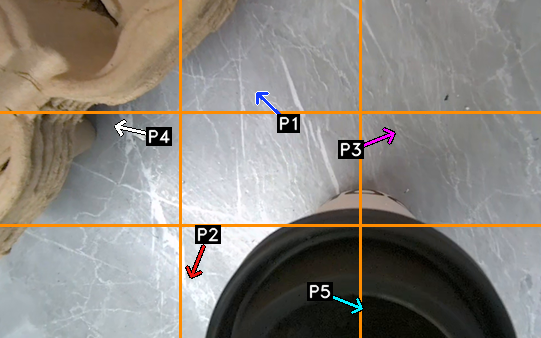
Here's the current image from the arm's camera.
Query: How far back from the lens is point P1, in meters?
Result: Approx. 0.213m.
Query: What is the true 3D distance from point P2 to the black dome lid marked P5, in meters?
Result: Approx. 0.168m.
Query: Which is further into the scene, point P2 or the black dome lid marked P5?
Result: Point P2.
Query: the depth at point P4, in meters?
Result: Approx. 0.237m.
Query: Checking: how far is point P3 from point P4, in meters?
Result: Approx. 0.157m.
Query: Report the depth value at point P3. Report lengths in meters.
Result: Approx. 0.196m.
